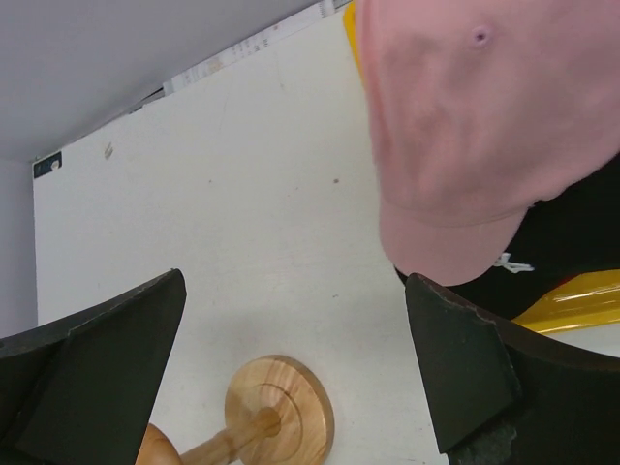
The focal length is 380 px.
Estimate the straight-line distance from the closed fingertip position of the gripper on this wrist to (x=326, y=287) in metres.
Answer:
0.324

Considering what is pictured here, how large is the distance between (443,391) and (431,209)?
0.127 metres

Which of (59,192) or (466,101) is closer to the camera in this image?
(466,101)

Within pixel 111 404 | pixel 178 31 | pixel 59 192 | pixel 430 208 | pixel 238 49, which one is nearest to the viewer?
pixel 111 404

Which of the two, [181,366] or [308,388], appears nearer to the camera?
[308,388]

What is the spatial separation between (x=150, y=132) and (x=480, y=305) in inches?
22.86

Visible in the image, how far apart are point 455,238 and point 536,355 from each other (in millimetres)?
184

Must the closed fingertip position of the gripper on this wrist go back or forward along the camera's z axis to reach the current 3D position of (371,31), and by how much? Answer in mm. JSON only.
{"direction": "forward", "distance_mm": 24}

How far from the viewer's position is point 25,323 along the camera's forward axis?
2.632 ft

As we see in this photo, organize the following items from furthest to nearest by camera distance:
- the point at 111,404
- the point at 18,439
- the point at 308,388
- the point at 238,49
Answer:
the point at 238,49 > the point at 308,388 > the point at 111,404 > the point at 18,439

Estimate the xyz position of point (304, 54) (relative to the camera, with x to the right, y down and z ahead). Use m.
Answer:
(-0.008, -0.245, 0.505)

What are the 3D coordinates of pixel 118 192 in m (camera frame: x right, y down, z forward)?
(-0.345, -0.083, 0.678)

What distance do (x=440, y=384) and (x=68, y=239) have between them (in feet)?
2.698

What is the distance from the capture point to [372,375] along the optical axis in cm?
43.5

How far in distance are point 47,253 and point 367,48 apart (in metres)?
0.839

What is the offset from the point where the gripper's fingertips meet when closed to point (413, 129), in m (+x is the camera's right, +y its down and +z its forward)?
(0.057, -0.070, 0.036)

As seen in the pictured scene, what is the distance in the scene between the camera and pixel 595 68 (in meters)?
0.143

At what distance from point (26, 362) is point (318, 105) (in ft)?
1.538

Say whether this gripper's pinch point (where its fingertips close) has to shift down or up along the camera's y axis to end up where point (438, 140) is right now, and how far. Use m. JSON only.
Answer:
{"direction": "up", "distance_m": 0.063}

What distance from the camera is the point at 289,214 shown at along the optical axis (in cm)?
50.1

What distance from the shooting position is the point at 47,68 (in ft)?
1.846

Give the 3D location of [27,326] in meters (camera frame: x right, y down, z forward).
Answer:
(-0.606, 0.190, 0.804)

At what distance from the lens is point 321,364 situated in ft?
1.533

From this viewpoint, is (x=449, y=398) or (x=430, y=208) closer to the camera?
(x=449, y=398)

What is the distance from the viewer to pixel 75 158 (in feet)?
2.466

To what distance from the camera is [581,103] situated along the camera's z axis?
0.493ft

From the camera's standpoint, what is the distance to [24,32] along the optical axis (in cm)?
49.1
